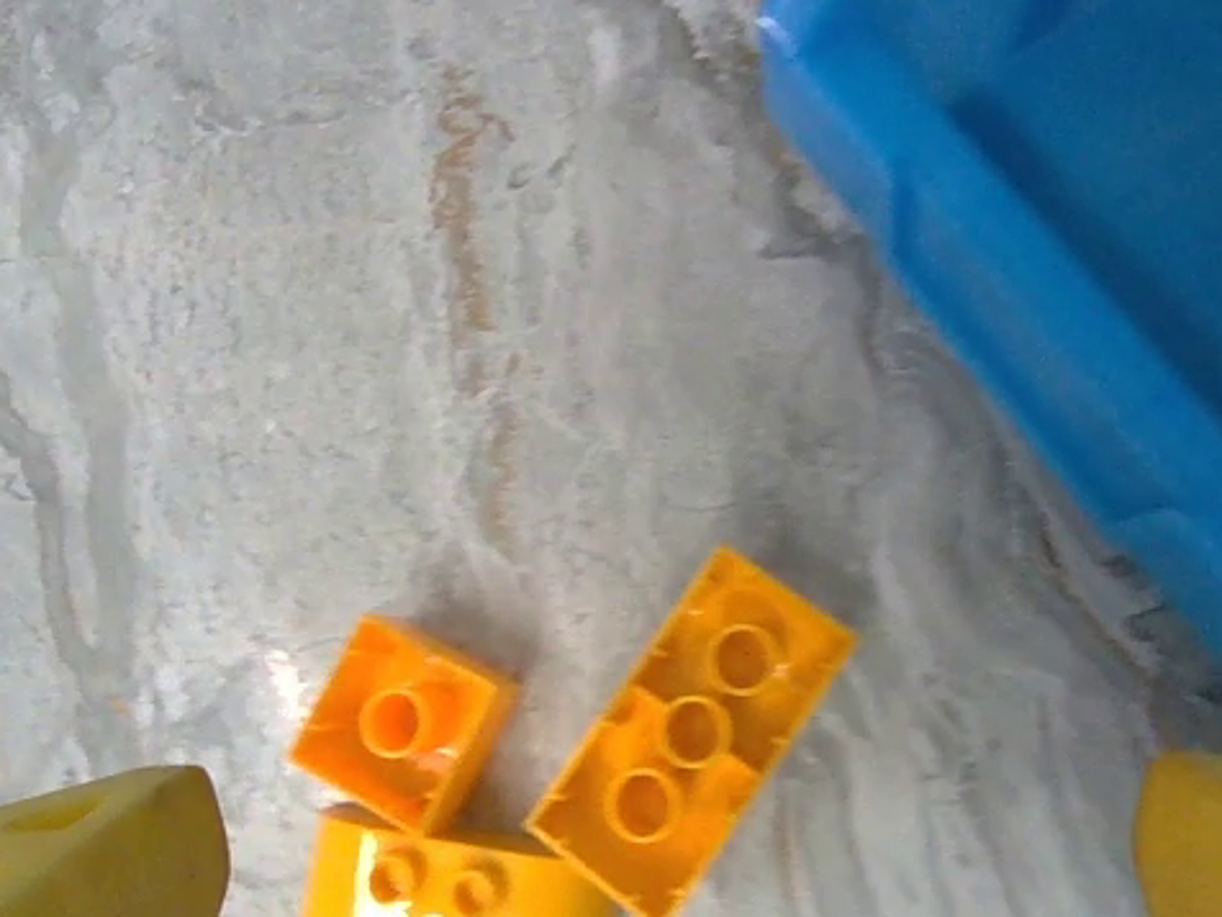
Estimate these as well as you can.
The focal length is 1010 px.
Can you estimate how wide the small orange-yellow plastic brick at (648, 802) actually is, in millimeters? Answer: About 31 mm.
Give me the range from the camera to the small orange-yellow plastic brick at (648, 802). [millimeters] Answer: About 182 mm.
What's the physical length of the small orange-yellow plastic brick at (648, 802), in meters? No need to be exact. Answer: About 0.06 m.
